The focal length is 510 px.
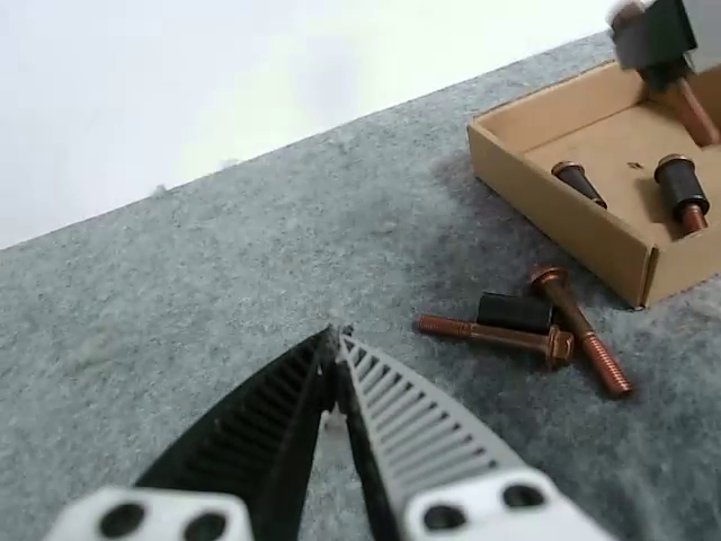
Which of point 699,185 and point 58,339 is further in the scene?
point 58,339

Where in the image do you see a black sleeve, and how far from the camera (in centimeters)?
[516,312], 23.8 centimeters

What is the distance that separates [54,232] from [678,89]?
44.4 centimetres

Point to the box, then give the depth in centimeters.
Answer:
(553, 204), 27.2 centimeters

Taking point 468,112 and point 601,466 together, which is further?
point 468,112

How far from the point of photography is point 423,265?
0.299m

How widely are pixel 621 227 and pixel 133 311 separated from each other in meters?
0.284

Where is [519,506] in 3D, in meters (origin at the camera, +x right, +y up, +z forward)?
(0.024, -0.036, 0.078)

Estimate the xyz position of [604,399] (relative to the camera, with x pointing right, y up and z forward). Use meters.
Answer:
(0.102, -0.053, 0.214)

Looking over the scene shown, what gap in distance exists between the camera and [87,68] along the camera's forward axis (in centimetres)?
36.9

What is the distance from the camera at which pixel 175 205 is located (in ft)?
1.360

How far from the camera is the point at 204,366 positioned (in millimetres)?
278

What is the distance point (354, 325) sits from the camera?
10.84 inches

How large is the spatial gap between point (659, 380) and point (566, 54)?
353 millimetres

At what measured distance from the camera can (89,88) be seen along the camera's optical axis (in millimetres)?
377

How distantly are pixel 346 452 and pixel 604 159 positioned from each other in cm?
25.1

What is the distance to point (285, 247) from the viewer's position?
342 mm

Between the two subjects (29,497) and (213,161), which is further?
(213,161)

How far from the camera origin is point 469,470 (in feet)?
0.278
